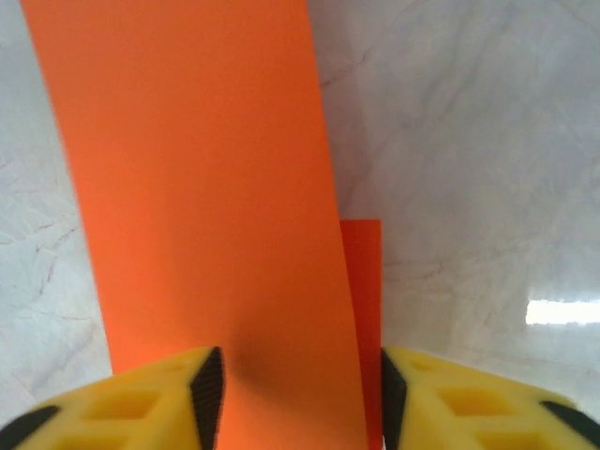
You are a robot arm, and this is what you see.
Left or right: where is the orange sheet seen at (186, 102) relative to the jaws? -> Should be left.
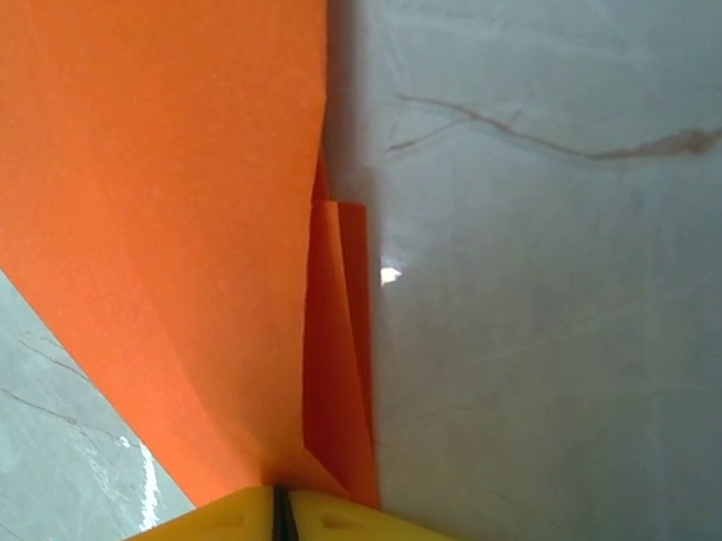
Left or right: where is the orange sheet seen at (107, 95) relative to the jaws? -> Should be left.
